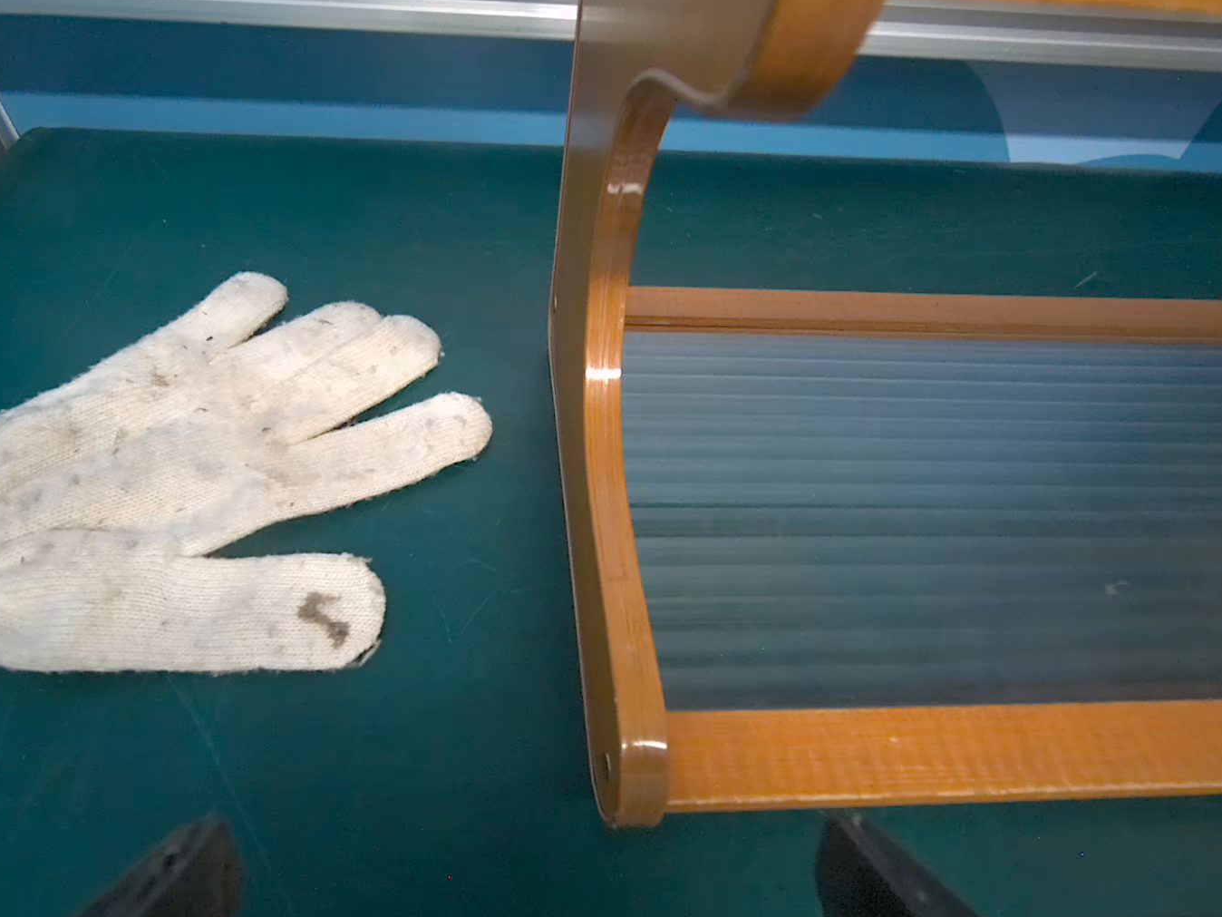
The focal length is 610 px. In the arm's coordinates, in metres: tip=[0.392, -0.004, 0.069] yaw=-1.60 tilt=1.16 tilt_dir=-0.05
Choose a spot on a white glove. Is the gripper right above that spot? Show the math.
White glove: pixel (28, 560)
Spot straight below the gripper: (516, 886)
Offset right in the image ≈ -0.140 m
Offset up in the image ≈ 0.073 m
Image right, in the arm's axes = (cos(yaw), sin(yaw)) = (cos(-1.60), sin(-1.60)) = (-0.029, -1.000)
Image up, in the arm's axes = (-sin(yaw), cos(yaw)) = (1.000, -0.029)
Move = offset right × image right + offset up × image up = -0.140 × (-0.029, -1.000) + 0.073 × (1.000, -0.029) = (0.077, 0.138) m
New position = tip + move = (0.392, -0.004) + (0.077, 0.138) = (0.469, 0.134) m
Distance to move = √(0.077² + 0.138²) = 0.158 m
Lined up (within 0.02 m)? 0.158 ≥ 0.02, so no
